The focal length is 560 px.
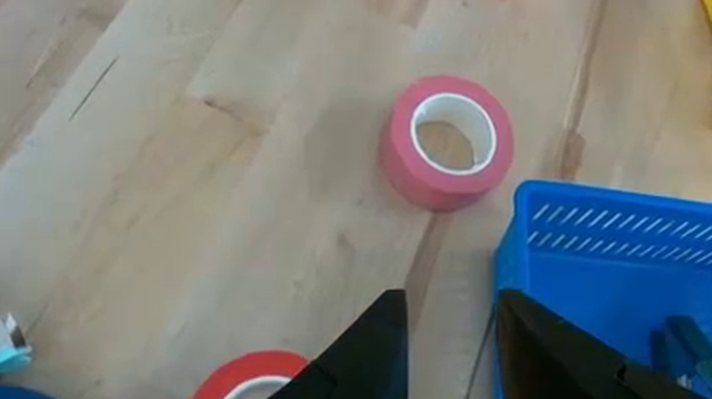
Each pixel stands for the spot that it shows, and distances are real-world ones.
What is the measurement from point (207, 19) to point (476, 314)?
198mm

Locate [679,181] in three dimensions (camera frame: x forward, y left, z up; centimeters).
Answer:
(31.0, -18.7, 1.1)

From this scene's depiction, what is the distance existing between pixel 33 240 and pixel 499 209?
0.688 ft

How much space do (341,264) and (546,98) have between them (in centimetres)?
15.3

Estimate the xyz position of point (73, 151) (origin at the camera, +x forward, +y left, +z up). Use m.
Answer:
(0.261, 0.123, 0.021)

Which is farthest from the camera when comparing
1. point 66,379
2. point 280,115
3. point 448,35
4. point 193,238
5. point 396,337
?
point 448,35

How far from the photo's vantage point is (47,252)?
0.24 m

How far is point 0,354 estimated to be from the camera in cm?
20.8

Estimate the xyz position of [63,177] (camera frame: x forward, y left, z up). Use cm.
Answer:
(25.7, 12.5, 0.9)

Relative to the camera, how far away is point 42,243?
0.25 metres

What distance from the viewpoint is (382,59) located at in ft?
1.00

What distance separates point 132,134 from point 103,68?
0.120 feet

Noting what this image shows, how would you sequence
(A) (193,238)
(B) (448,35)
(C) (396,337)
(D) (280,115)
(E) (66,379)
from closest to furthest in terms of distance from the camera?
(C) (396,337) < (E) (66,379) < (A) (193,238) < (D) (280,115) < (B) (448,35)

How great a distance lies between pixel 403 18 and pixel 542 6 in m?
0.09

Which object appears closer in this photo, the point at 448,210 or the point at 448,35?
the point at 448,210

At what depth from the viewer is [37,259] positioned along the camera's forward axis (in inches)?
9.58

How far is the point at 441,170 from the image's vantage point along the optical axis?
25.9 centimetres

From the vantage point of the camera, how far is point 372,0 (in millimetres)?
318

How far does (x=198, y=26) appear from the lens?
0.29 meters

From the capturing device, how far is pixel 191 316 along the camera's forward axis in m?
0.24

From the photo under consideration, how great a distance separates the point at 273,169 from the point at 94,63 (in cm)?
9.6

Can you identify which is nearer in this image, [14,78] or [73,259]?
[73,259]

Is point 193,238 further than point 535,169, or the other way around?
point 535,169
